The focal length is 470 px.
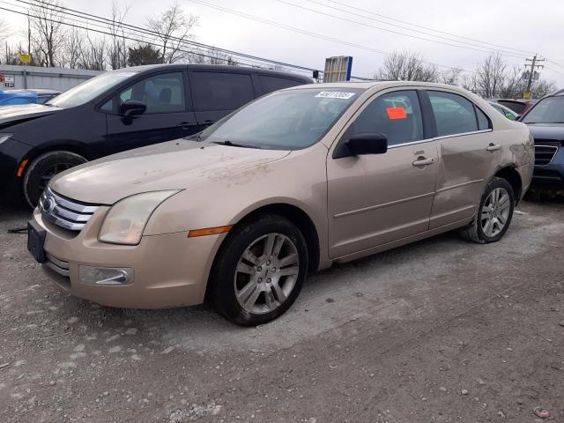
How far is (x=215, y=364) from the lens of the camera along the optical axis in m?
2.62

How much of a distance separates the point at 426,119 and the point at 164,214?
2.49 metres

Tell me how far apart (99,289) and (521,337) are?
259 centimetres

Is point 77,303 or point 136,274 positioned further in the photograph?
point 77,303

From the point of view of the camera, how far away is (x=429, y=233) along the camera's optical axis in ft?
13.5

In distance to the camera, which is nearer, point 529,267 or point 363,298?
point 363,298

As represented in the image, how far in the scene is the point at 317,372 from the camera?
255 centimetres

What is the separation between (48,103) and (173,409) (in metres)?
4.96

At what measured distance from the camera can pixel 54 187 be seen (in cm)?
309

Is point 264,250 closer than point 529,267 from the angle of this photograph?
Yes

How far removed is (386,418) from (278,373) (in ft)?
2.05

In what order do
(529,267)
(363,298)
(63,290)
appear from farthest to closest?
(529,267), (363,298), (63,290)

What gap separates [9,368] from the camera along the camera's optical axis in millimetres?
2543

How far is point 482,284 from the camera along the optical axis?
3.78 m

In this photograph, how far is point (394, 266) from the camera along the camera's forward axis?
4.12 meters

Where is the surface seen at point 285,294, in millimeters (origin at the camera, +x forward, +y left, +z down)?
(3125, -21, 558)

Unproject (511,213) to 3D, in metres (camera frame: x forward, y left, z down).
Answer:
(4.96, -2.44, 0.02)

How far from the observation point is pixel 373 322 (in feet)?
10.2

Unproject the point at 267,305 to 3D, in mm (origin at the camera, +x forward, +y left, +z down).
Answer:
(3057, 95, 615)

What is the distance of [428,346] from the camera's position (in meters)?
2.82

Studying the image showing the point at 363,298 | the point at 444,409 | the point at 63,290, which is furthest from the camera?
the point at 363,298

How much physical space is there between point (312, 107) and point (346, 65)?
1074 cm

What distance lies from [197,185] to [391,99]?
6.32 feet
